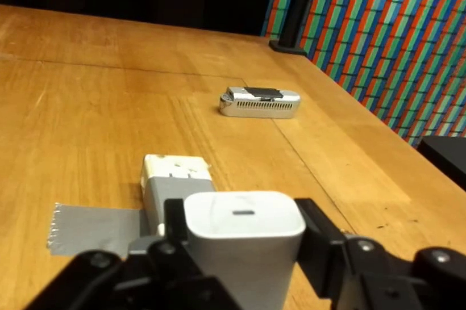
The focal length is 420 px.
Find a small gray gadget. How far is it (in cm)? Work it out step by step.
Pixel: (258, 108)
Endpoints: (259, 117), (260, 88)
Span in pixels = sqrt((260 - 259)**2 + (117 - 88)**2) = 29 px
Actual span ~ 3.0 cm
Distance = focal length * actual span / span in pixels = 420 * 3.0 / 29 = 43.4 cm
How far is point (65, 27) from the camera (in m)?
0.60
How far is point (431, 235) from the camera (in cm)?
31.3
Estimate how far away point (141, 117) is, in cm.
40.2
